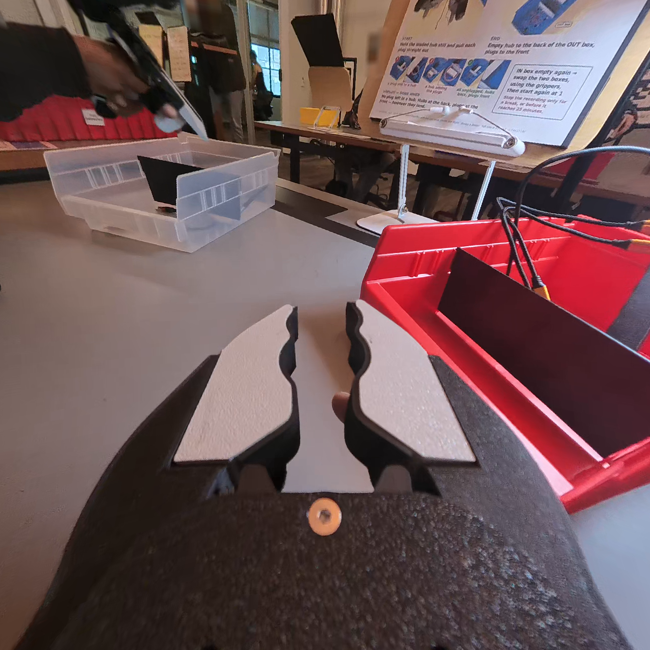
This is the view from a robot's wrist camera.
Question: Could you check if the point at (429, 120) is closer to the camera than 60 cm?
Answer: yes

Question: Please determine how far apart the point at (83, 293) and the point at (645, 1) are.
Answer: Just about 66.1 cm.

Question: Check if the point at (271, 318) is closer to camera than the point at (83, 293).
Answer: yes

